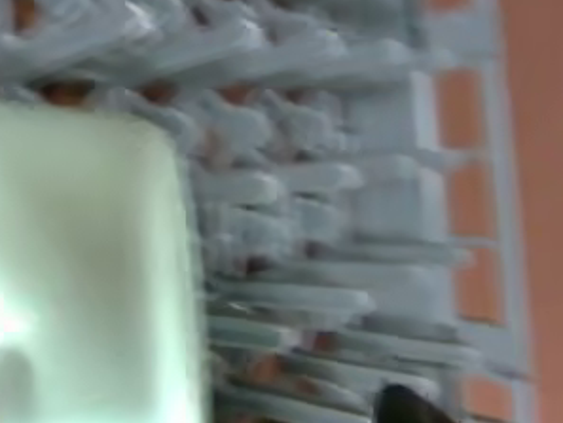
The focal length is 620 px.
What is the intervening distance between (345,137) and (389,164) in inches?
1.28

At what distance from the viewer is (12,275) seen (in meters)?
0.120

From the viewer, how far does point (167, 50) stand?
0.890 ft

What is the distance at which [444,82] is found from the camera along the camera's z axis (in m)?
0.388

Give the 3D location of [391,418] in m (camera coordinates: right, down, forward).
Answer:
(0.015, 0.029, 0.093)

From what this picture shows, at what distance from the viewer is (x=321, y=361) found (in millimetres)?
348

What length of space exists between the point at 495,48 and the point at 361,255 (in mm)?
141

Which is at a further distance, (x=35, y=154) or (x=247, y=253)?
(x=247, y=253)

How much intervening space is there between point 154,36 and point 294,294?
145mm

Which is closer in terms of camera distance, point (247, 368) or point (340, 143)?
point (247, 368)

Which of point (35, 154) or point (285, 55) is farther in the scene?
point (285, 55)

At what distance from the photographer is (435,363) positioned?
0.411 metres

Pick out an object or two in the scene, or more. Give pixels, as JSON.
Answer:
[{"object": "grey pegged rack", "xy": [340, 36]}]

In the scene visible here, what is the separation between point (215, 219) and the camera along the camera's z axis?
303mm

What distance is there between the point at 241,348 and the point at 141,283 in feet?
0.612

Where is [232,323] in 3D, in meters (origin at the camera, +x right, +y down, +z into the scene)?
(-0.025, 0.055, 0.304)

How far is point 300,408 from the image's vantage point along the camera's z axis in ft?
0.934

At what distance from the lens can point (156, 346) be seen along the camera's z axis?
0.134 metres
